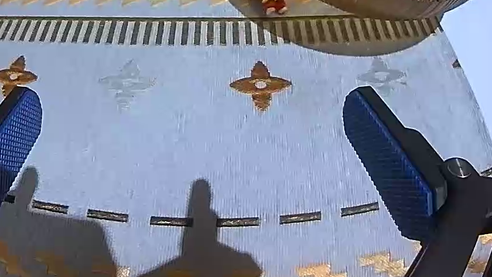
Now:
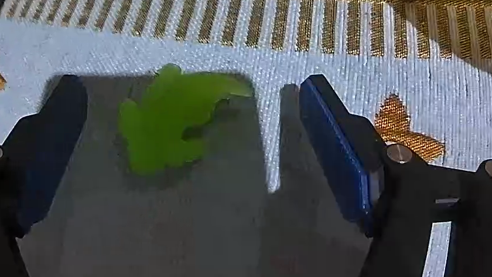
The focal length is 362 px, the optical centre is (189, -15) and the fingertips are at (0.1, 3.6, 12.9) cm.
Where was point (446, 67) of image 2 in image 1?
[288, 48]
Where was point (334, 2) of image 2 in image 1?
[224, 23]
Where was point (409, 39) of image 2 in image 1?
[265, 37]
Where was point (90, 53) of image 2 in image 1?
[93, 55]
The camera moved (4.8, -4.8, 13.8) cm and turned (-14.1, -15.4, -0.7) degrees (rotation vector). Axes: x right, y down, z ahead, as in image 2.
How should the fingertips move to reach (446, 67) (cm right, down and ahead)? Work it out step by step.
In image 1: (288, 48)
Lens distortion: too large to triangulate
Depth by eye ≈ 11.8 cm
Right of the camera ≈ 10.5 cm
Down from the camera ≈ 3.4 cm
From the fingertips = (right, down, depth) - fingertips = (10.5, 3.4, 11.8) - (0.1, 3.6, 12.9) = (10.4, -0.2, -1.1) cm
Between the fingers? no
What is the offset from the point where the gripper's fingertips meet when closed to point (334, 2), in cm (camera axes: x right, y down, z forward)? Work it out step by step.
In image 1: (224, 23)
Lens distortion: small
With the camera's turn undone = (224, 23) rotated by (14.1, 15.4, 0.7) degrees = (328, -66)
Parallax in y = -66 - 2 = -68 px
Pixels from centre = -66 - (-15) = -51 px
Depth = (focal length × move down - pixels from centre × move ahead) / parallax = (362 × (-4.8) - (-51) × 13.8) / (-68) = (-1737.6 - (-703.8)) / (-68) = -1033.8 / (-68) = 15.2 cm
Right of the camera ≈ 6.5 cm
Down from the camera ≈ 0.8 cm
From the fingertips = (right, down, depth) - fingertips = (6.5, 0.8, 15.2) - (0.1, 3.6, 12.9) = (6.4, -2.8, 2.3) cm
Between the fingers? no
